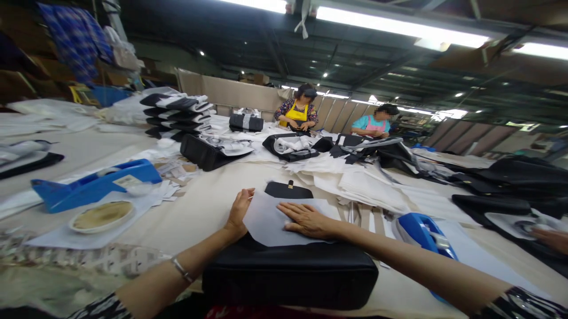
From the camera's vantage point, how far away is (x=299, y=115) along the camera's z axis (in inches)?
64.00

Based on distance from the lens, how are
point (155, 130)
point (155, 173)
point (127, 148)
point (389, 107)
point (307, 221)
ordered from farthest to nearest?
point (389, 107) > point (155, 130) > point (127, 148) > point (155, 173) > point (307, 221)

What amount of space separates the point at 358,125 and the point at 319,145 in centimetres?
124.4

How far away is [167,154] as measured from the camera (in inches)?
25.46

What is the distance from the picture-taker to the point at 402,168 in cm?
91.0

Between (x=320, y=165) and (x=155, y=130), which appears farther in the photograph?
(x=155, y=130)

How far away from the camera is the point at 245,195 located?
0.345 meters

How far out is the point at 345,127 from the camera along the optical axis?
3.258 meters

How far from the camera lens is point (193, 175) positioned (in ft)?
1.785

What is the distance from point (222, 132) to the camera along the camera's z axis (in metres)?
1.077

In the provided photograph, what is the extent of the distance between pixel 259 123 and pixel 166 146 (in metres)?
0.651

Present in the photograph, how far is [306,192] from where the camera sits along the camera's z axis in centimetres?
56.1

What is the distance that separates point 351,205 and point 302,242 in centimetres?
32.4

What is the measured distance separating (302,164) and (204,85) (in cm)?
333.7

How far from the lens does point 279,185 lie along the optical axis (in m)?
0.562

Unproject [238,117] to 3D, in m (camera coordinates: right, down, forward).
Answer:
(-0.367, -0.427, 1.095)

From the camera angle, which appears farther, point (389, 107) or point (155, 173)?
point (389, 107)

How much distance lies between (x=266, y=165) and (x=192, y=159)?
33.4 centimetres

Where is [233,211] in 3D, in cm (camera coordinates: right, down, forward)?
(-11.6, 16.1, 31.4)

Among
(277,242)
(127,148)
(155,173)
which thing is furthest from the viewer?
(127,148)

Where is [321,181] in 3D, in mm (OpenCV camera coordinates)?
(151, 128, 572)

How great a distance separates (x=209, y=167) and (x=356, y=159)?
34.50 inches

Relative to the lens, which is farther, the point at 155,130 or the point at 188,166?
the point at 155,130
